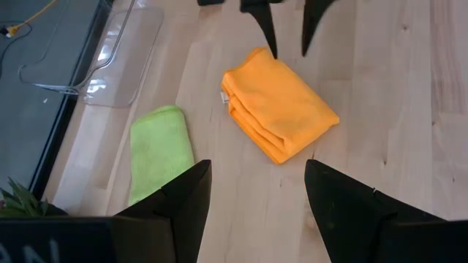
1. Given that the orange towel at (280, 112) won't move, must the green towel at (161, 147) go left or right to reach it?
right
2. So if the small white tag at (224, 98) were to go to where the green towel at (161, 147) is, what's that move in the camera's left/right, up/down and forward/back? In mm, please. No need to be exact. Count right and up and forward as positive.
[-101, -80, -8]
